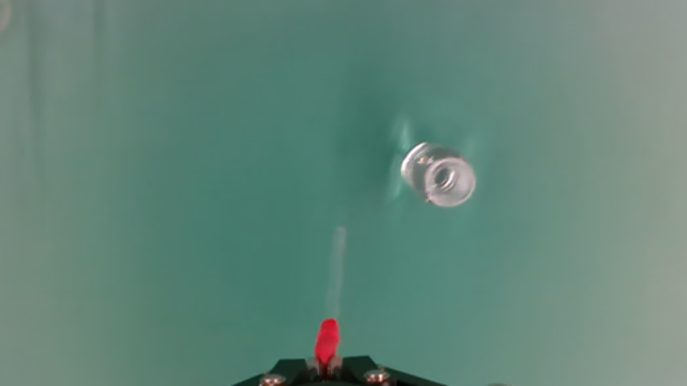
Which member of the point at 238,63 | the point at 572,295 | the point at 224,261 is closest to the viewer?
the point at 238,63

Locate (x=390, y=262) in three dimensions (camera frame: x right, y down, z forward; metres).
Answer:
(0.043, 0.064, 0.540)

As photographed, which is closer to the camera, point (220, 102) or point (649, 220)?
point (220, 102)

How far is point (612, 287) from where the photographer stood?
22.16 inches

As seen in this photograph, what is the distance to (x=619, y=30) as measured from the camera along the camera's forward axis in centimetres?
51.3

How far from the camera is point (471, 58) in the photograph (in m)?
0.508

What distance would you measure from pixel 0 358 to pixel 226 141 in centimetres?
28.6

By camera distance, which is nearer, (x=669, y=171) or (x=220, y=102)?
(x=220, y=102)

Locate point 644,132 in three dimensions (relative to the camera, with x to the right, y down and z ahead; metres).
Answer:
(0.264, -0.053, 0.533)

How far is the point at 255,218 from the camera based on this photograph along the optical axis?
52.1 cm

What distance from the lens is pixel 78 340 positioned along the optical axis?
0.530 metres

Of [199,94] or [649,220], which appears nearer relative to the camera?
[199,94]

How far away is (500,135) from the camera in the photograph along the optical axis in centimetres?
52.4

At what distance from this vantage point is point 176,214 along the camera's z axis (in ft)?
1.686

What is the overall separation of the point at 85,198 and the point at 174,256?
8.9 centimetres

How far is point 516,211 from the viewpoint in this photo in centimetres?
54.0

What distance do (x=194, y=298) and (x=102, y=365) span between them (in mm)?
107

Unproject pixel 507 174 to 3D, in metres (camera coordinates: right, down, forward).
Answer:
(0.145, -0.016, 0.532)

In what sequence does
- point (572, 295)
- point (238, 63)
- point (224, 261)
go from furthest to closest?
1. point (572, 295)
2. point (224, 261)
3. point (238, 63)

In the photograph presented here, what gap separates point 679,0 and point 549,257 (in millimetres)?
242

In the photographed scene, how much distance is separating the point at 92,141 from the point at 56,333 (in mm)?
179

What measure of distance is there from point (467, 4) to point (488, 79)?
64 mm

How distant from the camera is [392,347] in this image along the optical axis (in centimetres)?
55.7
